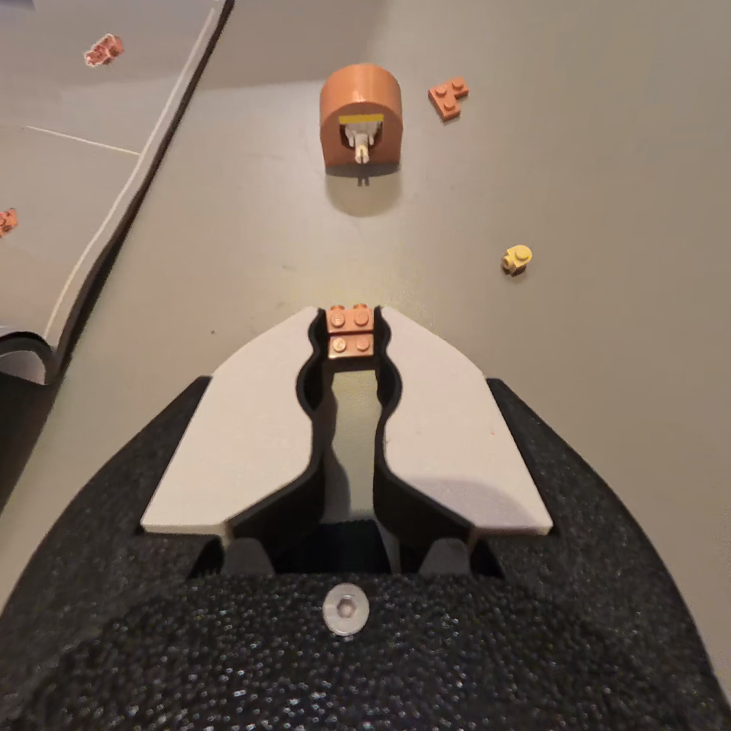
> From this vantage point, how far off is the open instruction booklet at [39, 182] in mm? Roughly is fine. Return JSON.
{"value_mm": 155}
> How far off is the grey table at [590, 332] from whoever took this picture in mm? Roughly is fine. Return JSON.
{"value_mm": 148}
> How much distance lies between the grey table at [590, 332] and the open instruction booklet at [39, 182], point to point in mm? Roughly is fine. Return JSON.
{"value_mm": 232}
